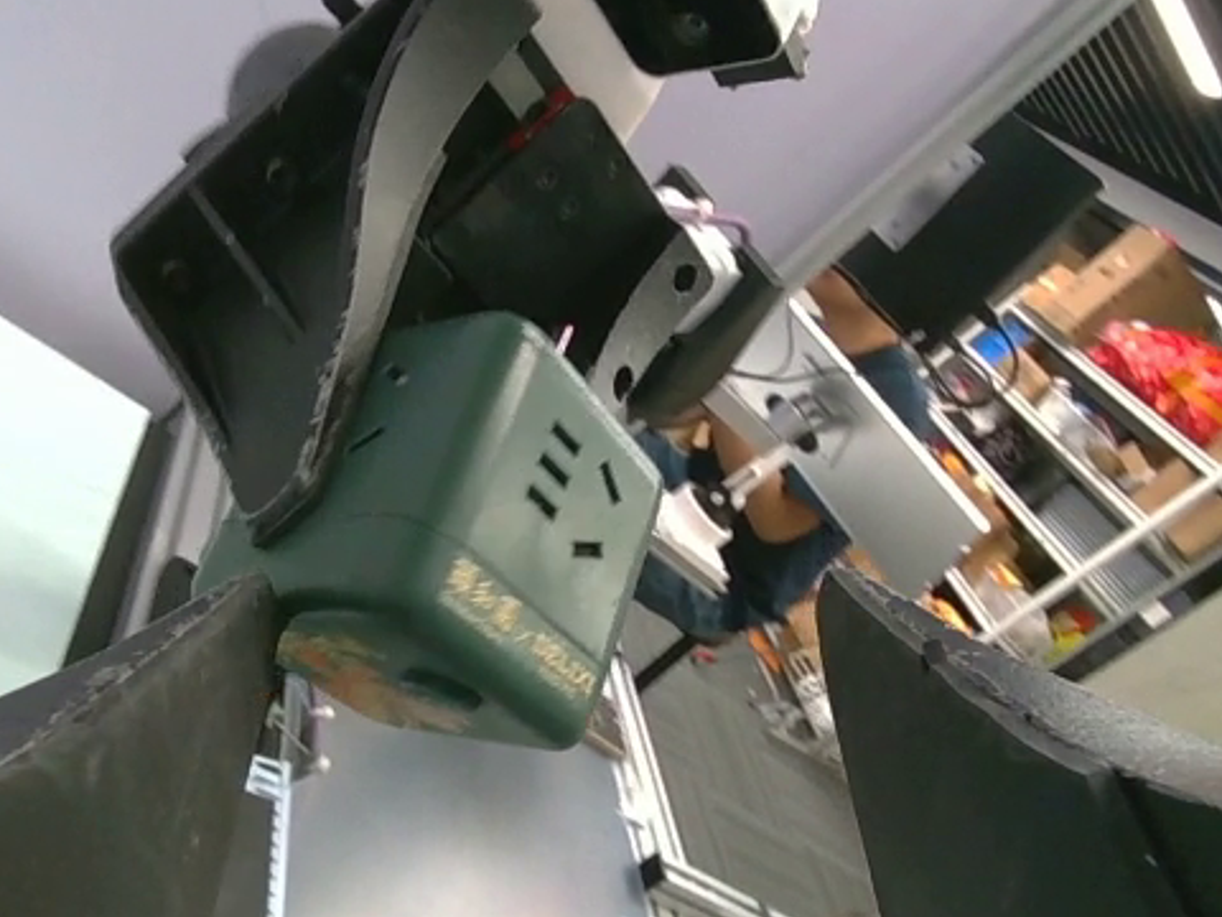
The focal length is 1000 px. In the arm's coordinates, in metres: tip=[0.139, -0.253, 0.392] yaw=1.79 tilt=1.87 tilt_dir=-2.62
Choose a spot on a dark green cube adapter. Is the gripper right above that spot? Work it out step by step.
Dark green cube adapter: at (462, 564)
Going straight down, the gripper lands at: (540, 586)
Gap right in the image ≈ -0.015 m
Gap up in the image ≈ -0.013 m, ignoring height (the point only appears above the landing spot because of the viewpoint)
Image right, in the arm's axes = (cos(yaw), sin(yaw)) = (cos(1.79), sin(1.79)) = (-0.217, 0.976)
Image up, in the arm's axes = (-sin(yaw), cos(yaw)) = (-0.976, -0.217)
Move = gap right × image right + gap up × image up = -0.015 × (-0.217, 0.976) + (-0.013) × (-0.976, -0.217) = (0.016, -0.012) m
New position = tip + move = (0.139, -0.253) + (0.016, -0.012) = (0.155, -0.265) m
Distance to move = √(0.016² + (-0.012)²) = 0.02000 m
Lined up (within 0.02 m)? 0.02000 ≥ 0.02, so no
